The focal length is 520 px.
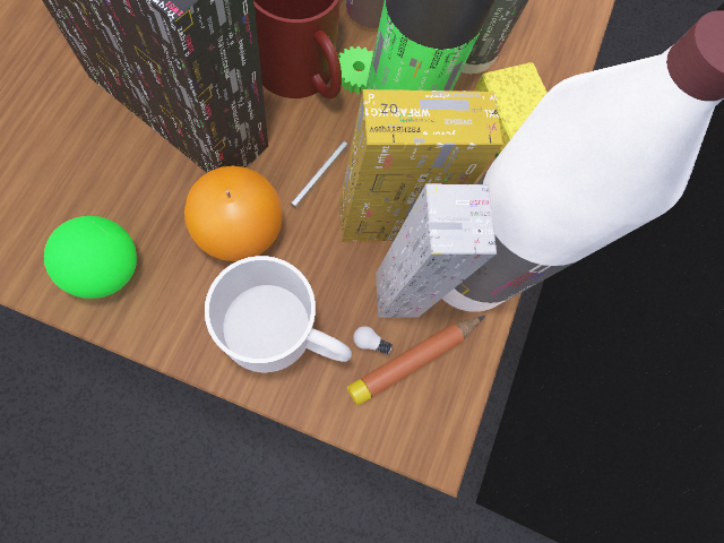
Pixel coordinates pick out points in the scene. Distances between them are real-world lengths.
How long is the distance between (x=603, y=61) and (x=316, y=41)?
1422mm

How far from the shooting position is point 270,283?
459mm

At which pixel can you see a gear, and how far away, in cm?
(355, 62), 53.0 cm

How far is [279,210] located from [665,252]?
27.72 inches

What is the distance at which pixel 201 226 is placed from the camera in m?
0.41

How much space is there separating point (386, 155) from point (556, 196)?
0.359ft

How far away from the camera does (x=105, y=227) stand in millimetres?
408

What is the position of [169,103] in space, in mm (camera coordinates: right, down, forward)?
(-148, -129, 401)

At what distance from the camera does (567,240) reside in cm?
29.5

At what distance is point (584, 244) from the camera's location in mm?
297

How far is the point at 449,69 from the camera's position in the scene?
1.333 feet

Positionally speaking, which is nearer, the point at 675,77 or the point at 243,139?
the point at 675,77

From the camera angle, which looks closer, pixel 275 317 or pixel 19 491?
pixel 275 317

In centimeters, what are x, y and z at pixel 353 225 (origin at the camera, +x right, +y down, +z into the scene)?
(-0.7, -3.9, 44.8)

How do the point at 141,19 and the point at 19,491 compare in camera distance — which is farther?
the point at 19,491

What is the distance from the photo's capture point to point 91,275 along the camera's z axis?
15.64 inches

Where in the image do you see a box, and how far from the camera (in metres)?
(436, 249), 0.287 metres

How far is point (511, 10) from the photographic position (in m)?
0.47

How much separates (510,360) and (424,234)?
1065 millimetres
